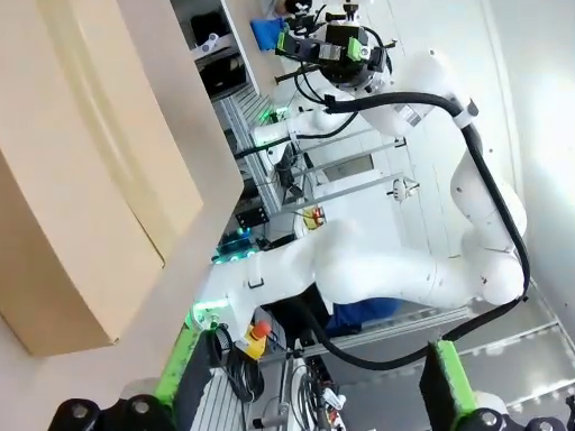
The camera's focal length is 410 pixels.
- range to point (9,415) (cm): 24.4
- range to point (172,152) (cm): 44.6
- range to point (536,394) (cm): 270.5
